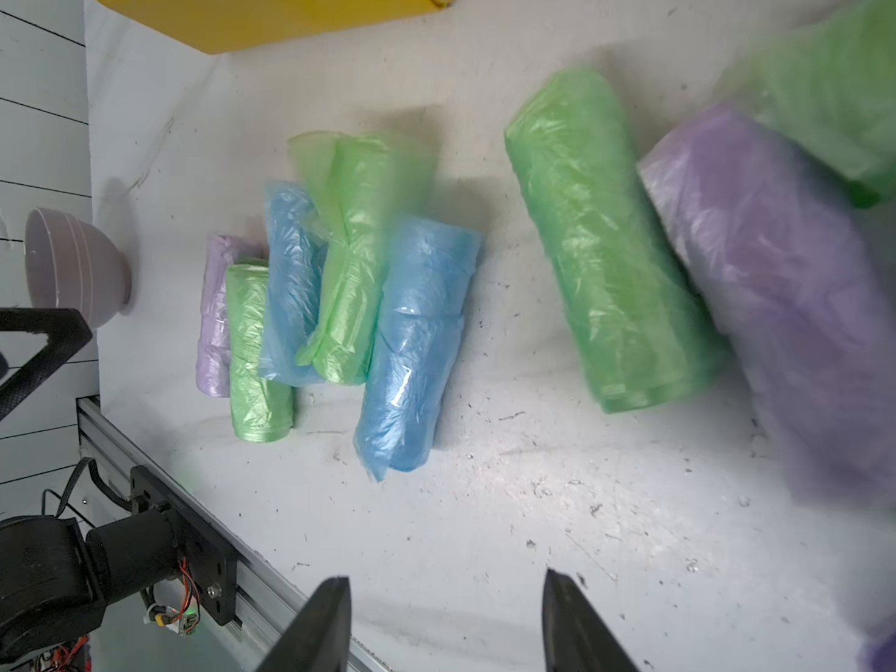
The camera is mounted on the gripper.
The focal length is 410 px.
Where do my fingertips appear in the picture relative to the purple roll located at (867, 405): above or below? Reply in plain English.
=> In the picture, the fingertips are below the purple roll located at (867, 405).
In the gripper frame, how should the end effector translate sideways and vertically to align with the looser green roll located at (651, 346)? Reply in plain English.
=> In the tool frame, pointing the fingers straight at the looser green roll located at (651, 346) calls for a shift of 6.1 cm to the right and 3.8 cm up.
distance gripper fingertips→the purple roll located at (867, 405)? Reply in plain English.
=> Right now, the purple roll located at (867, 405) is 10.7 cm from the gripper tips.
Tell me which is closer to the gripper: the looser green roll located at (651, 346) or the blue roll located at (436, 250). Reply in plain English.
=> Relative to the fingertips, the closer of the looser green roll located at (651, 346) and the blue roll located at (436, 250) is the looser green roll.
